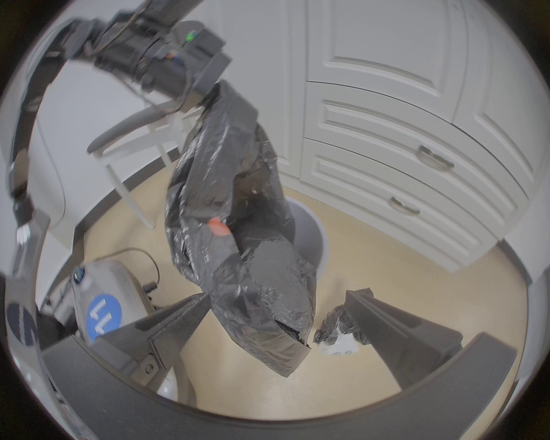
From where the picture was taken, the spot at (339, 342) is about 0.264 m away.
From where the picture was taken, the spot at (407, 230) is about 0.426 m away.
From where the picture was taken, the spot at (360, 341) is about 0.210 m away.
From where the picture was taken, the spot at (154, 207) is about 0.656 m away.
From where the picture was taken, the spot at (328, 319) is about 0.280 m away.
